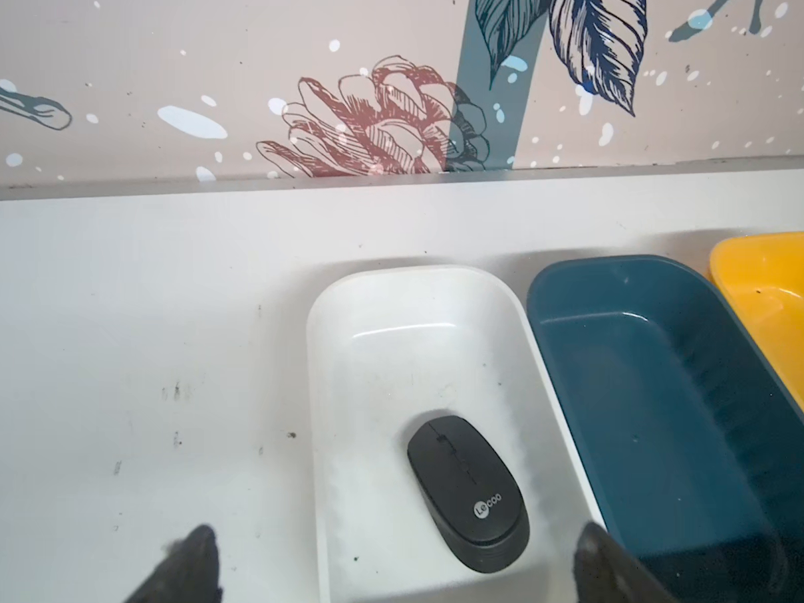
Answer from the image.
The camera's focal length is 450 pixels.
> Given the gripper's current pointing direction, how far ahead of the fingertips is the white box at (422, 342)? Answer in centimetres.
26.4 centimetres
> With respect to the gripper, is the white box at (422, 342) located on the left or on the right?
right
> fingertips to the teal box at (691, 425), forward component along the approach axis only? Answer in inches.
8.3 inches
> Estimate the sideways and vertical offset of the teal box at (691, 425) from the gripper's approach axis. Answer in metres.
0.240 metres right, 0.166 metres down
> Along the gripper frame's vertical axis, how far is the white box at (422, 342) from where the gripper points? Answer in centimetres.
12.5 centimetres down
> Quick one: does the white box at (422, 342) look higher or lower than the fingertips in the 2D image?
higher
